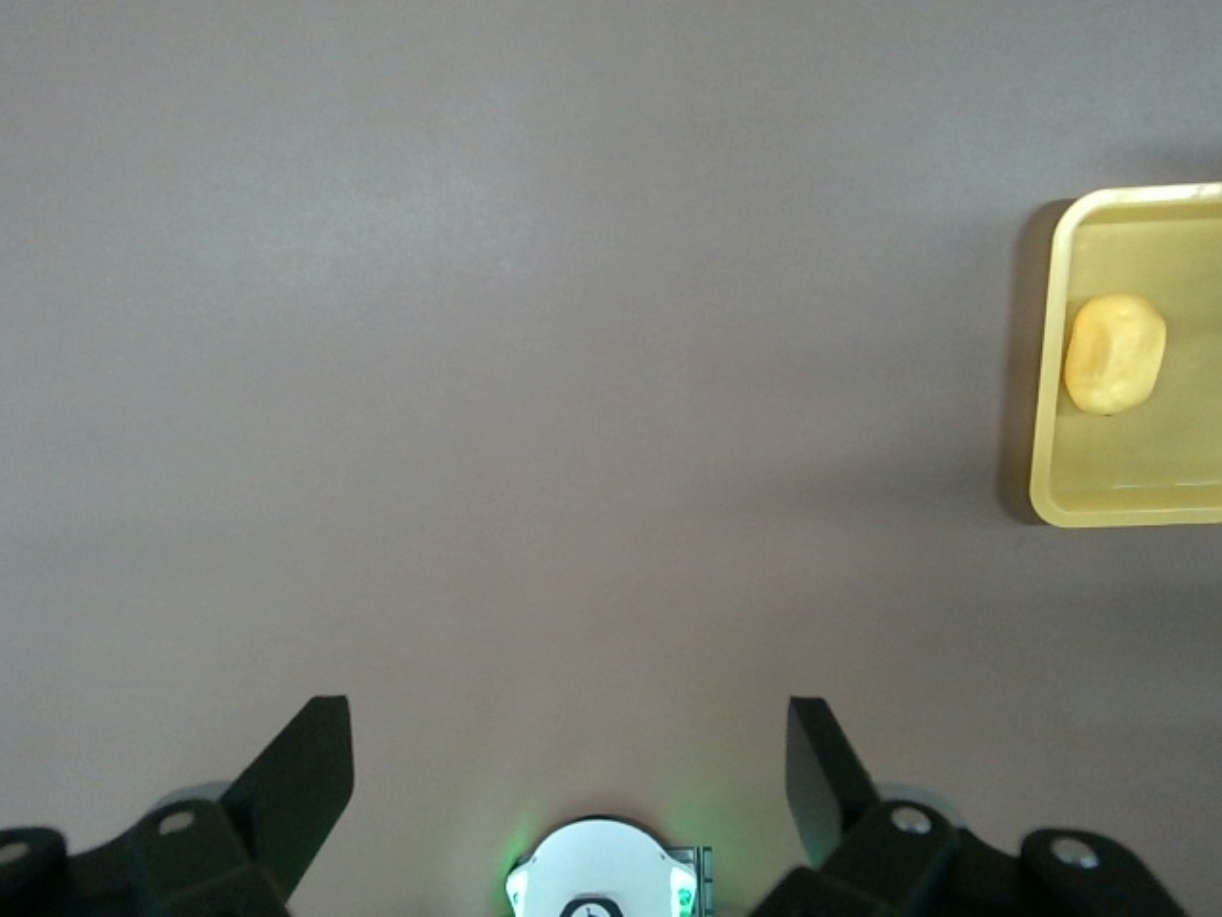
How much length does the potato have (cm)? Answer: 8.9 cm
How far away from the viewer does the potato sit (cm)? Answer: 54.6 cm
